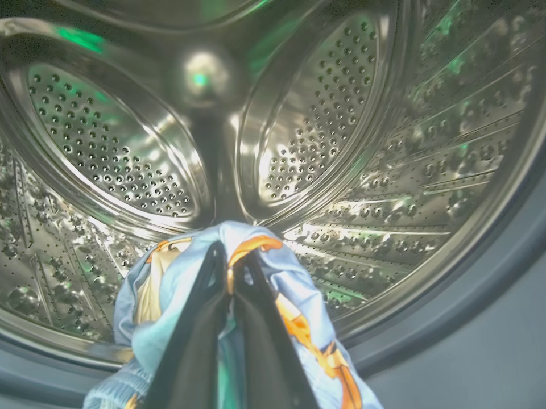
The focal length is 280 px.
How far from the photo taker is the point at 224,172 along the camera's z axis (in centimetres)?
41.0

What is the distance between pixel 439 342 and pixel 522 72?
0.245m

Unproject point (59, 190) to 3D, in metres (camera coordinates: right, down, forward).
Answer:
(-0.303, -0.019, 0.360)

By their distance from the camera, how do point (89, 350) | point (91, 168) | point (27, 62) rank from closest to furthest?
point (89, 350) < point (27, 62) < point (91, 168)

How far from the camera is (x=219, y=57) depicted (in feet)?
1.045

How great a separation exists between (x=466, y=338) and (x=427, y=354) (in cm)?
2.3

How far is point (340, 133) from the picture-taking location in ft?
1.442

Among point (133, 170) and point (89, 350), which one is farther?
point (133, 170)

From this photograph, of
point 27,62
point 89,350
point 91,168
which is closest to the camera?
point 89,350

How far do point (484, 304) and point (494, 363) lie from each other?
0.095 feet

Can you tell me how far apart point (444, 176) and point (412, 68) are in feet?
0.477

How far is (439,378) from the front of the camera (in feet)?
0.525

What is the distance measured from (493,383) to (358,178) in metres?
0.326

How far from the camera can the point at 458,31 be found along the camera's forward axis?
0.302 meters

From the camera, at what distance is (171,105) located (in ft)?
1.108

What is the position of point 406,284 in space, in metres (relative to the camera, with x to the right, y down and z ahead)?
(0.091, 0.055, 0.207)

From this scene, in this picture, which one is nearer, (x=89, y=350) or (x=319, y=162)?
(x=89, y=350)

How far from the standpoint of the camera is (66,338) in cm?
17.4

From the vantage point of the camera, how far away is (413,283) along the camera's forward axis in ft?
0.667

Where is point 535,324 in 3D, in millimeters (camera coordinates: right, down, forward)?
(116, 53, 134)

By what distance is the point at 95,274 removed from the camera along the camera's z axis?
0.333 m

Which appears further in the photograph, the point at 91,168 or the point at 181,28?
the point at 91,168

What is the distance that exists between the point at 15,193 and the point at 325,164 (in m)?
0.426
